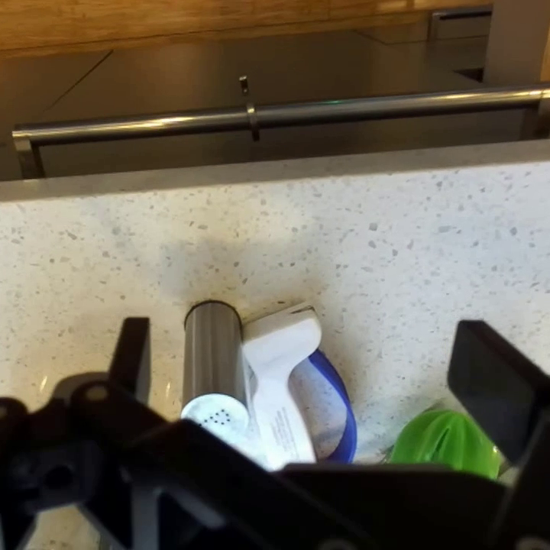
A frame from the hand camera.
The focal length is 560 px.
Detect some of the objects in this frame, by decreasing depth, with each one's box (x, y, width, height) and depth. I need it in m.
1. blue strap: [308, 350, 49, 114], 0.356 m
2. green citrus juicer: [389, 409, 113, 71], 0.330 m
3. white plastic handheld device: [242, 302, 80, 168], 0.317 m

